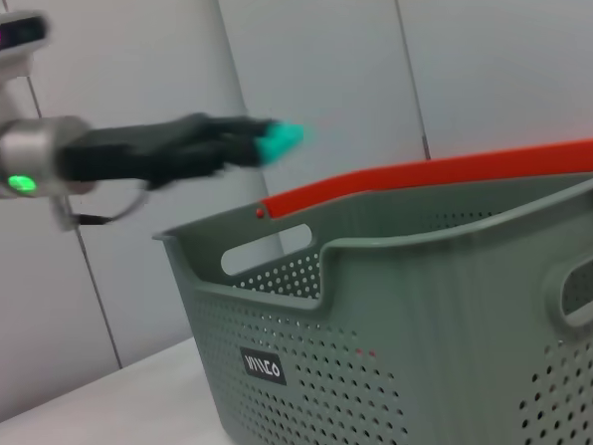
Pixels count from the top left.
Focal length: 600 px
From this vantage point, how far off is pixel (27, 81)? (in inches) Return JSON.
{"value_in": 30.9}

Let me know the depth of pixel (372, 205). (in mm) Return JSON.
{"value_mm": 639}

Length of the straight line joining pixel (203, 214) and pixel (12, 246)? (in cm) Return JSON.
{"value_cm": 25.9}

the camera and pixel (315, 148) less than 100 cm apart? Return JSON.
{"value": true}

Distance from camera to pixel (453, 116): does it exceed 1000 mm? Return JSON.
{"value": false}

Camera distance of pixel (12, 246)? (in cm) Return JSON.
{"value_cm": 78.8}

